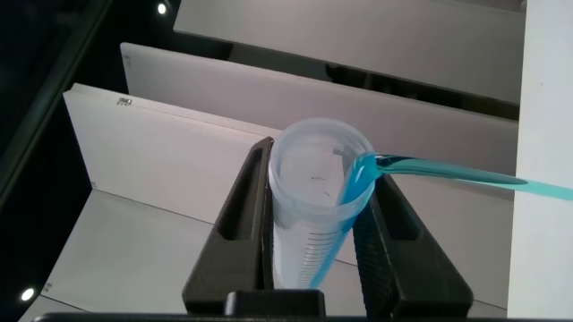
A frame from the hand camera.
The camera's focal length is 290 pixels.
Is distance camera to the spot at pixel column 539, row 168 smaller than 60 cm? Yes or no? Yes
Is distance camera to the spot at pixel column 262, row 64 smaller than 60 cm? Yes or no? No
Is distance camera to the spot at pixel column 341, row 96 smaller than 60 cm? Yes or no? No
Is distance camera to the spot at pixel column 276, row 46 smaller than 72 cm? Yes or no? No
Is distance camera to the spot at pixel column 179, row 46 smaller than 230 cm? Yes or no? Yes
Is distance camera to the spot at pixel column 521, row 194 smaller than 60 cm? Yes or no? Yes
